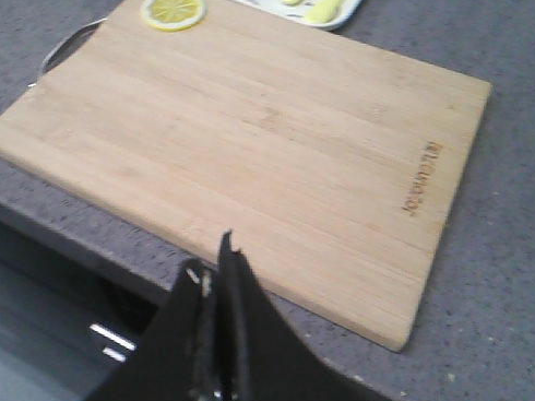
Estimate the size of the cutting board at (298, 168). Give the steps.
Physical size ~ 32.5 cm
Endpoints: (37, 82), (447, 218)
Size in the image = sqrt((447 - 37)**2 + (218 - 82)**2) = 432 px
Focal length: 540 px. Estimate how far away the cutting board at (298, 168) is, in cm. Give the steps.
Distance = focal length * physical size / size in the image = 540 * 32.5 / 432 = 40.6 cm
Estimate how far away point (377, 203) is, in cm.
36.6
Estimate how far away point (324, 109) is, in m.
0.420
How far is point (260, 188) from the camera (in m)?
0.375
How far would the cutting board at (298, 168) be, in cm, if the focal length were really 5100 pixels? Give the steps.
Distance = focal length * physical size / size in the image = 5100 * 32.5 / 432 = 383.7 cm
